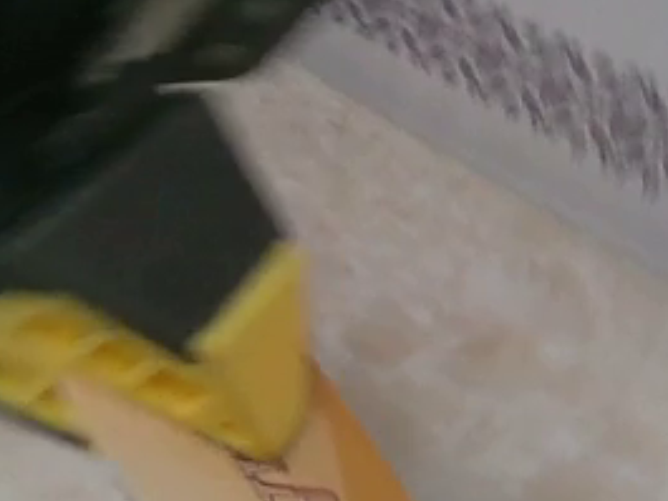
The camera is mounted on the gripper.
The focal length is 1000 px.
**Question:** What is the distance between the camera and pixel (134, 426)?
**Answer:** 18.3cm

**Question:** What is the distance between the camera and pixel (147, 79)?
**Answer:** 19.6cm

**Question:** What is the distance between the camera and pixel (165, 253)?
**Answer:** 17.0cm

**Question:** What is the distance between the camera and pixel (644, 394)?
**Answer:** 51.7cm

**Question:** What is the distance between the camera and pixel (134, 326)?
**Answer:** 16.4cm

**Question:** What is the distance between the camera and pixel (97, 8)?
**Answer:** 17.1cm

